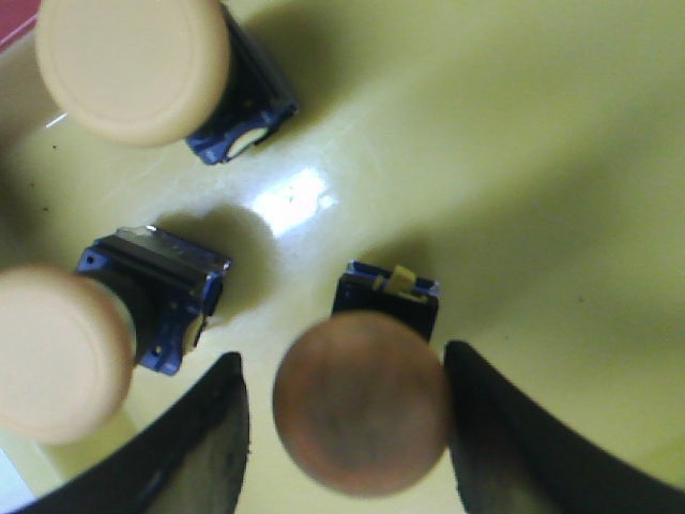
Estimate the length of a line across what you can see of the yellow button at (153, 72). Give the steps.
Actual size ≈ 3.9 cm
Edge pixels: (42, 72), (227, 72)
Size in the image = 227 - 42 = 185 px
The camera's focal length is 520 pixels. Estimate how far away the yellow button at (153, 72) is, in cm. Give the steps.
Depth = focal length × actual size / size in the image = 520 × 3.9 / 185 = 11.0 cm
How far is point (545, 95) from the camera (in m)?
0.168
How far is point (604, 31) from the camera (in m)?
0.164
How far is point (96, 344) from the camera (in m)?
0.117
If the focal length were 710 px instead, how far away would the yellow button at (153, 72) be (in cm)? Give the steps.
Depth = focal length × actual size / size in the image = 710 × 3.9 / 185 = 15.0 cm
